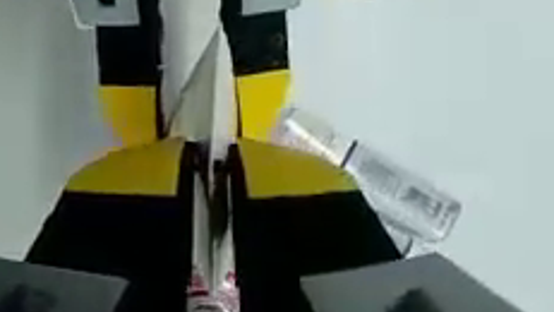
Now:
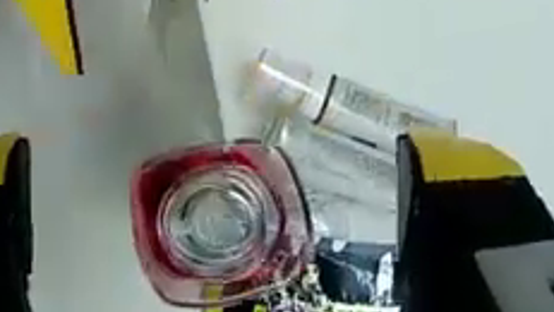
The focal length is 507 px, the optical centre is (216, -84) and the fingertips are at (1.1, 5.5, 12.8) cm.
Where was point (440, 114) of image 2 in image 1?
[448, 193]
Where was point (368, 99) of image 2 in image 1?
[382, 169]
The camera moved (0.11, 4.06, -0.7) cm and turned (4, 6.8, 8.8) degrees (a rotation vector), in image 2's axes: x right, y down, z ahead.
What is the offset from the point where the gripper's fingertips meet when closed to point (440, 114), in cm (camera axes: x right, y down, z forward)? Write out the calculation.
In image 1: (448, 193)
Lens distortion: too large to triangulate
Estimated depth ≈ 26.9 cm
Right of the camera ≈ 13.6 cm
Down from the camera ≈ 12.0 cm
From the fingertips = (right, down, depth) - fingertips = (13.6, 12.0, 26.9) - (1.1, 5.5, 12.8) = (12.5, 6.5, 14.1) cm
Between the fingers? no
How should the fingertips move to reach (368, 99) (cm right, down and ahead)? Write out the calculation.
In image 1: (382, 169)
Lens distortion: too large to triangulate
Estimated depth ≈ 24.4 cm
Right of the camera ≈ 7.9 cm
Down from the camera ≈ 9.6 cm
From the fingertips = (right, down, depth) - fingertips = (7.9, 9.6, 24.4) - (1.1, 5.5, 12.8) = (6.8, 4.1, 11.6) cm
Between the fingers? no
